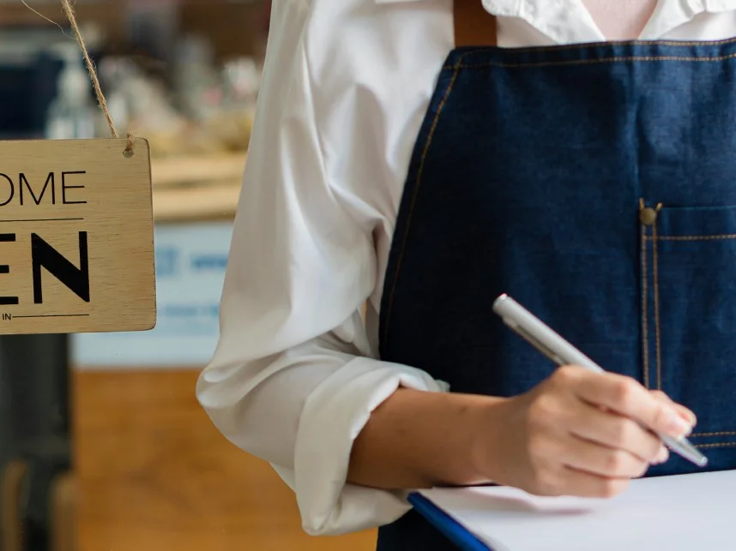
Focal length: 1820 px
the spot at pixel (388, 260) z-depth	41.7 in
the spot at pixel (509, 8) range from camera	41.0 in
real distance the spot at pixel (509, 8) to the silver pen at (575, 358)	8.6 in
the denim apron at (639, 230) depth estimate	40.2 in
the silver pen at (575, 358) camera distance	36.8 in
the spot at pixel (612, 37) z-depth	41.8 in
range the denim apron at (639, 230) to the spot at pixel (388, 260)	5.7 in
